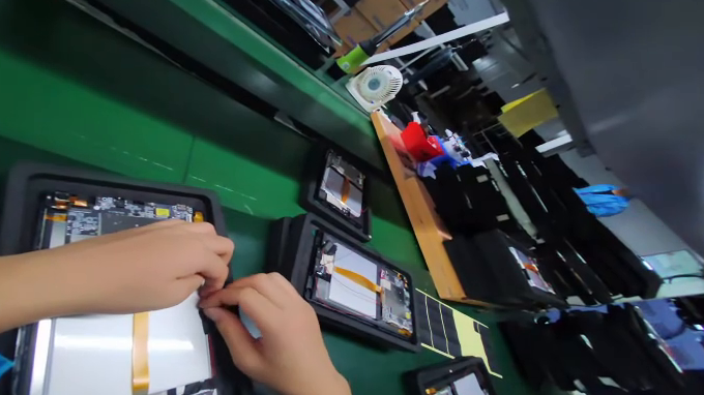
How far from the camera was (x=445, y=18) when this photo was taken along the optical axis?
406.5cm

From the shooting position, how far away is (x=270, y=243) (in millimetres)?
372

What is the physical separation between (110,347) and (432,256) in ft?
2.110

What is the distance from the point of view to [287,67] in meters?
0.801

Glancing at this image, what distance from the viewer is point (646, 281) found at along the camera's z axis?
77.8 cm

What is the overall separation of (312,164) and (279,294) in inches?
15.29

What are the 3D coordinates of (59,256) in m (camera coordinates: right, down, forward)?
(-0.146, 0.039, 0.133)

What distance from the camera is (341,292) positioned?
37.1 centimetres

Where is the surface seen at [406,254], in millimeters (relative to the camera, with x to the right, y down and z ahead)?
(111, 161, 702)

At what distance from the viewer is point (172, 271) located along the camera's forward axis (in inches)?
6.61

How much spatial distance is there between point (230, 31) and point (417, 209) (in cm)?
65.1

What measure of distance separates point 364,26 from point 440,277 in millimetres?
2966

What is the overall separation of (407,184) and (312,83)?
0.432 m

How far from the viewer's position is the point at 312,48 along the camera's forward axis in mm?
907

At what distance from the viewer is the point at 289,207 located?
1.502 feet

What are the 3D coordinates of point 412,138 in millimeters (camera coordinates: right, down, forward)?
(176, -237, 1085)

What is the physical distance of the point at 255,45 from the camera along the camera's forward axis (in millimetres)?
725

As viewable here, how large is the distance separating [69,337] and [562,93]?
4.210 feet
